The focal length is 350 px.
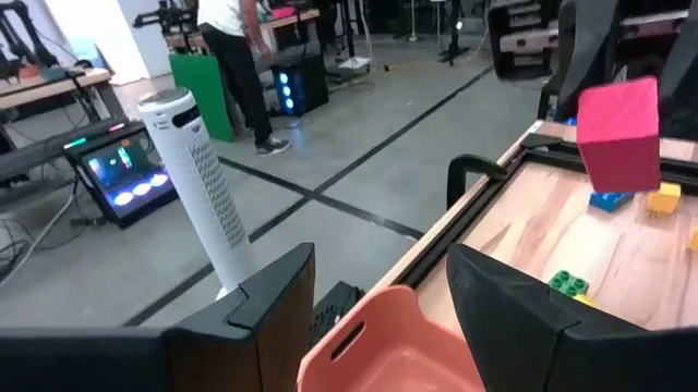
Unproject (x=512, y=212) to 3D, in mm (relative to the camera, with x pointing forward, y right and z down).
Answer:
(536, 243, 21)

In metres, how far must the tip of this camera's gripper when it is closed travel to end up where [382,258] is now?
1.63

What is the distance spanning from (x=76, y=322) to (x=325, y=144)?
194.3cm

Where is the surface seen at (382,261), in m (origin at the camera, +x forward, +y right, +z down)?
(1.694, 0.143, 0.300)

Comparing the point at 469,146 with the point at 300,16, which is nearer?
the point at 469,146

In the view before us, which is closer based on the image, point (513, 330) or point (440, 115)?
point (513, 330)

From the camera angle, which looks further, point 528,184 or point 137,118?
point 137,118

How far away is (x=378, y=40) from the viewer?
5.54 meters

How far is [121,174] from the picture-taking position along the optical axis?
2.19 m

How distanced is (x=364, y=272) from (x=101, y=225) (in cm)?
184.3

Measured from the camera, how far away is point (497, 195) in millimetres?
577

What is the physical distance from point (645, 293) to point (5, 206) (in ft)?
10.62

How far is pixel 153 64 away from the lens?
3535 mm

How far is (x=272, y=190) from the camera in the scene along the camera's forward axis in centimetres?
239.8

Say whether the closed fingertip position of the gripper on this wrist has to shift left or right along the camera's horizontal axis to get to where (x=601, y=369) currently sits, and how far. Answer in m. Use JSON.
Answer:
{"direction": "right", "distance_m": 0.026}

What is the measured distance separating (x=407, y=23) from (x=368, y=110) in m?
2.62

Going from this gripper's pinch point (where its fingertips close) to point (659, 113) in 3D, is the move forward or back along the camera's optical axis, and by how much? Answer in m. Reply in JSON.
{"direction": "forward", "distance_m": 0.043}

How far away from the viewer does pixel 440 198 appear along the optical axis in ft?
6.74

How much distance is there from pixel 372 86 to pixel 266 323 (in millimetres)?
4125

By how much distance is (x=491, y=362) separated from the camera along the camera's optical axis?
8.1 centimetres

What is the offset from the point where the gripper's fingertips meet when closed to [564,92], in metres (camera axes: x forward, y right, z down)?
(0.072, 0.100, -0.075)

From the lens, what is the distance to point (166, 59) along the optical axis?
356.6 cm

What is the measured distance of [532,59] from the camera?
253 mm

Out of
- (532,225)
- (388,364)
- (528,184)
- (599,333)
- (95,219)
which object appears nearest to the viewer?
(599,333)

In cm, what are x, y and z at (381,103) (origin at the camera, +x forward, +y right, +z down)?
(348.1, 28.4, -94.0)

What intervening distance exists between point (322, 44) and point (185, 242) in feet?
8.91

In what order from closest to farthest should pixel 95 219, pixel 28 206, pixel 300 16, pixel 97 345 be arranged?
pixel 97 345 < pixel 95 219 < pixel 28 206 < pixel 300 16
